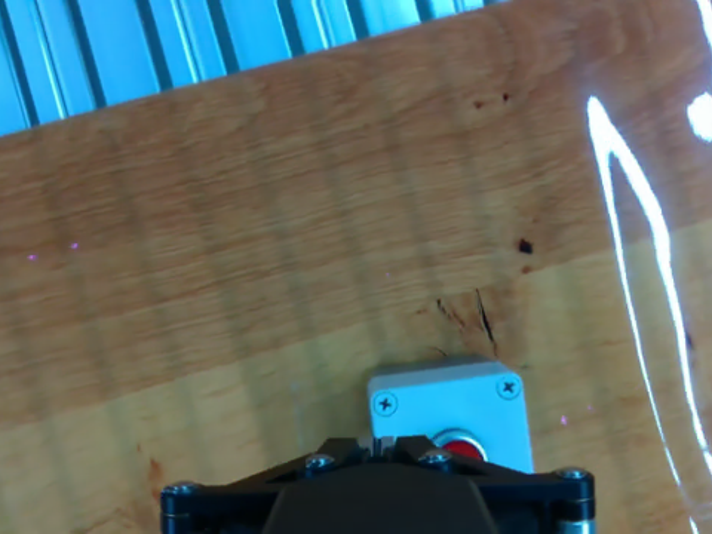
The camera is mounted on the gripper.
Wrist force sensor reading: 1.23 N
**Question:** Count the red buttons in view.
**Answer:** There is one red button.

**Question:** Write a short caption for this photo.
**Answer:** Gripper above a wooden surface

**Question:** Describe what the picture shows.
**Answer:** A black gripper is over a wooden surface beside a pale box with a red button, with a ridged blue surface at the top left.

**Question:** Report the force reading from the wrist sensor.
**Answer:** The wrist force sensor reads 1.23 N.

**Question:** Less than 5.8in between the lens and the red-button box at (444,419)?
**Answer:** No

